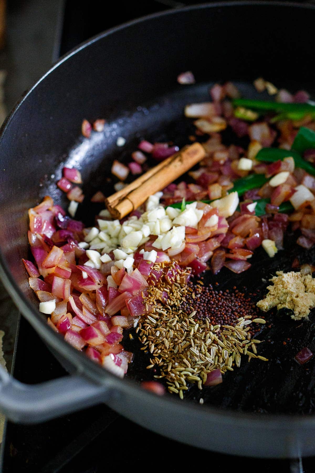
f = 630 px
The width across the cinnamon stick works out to 1.4 cm.
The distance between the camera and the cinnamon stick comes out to 38.8 cm.
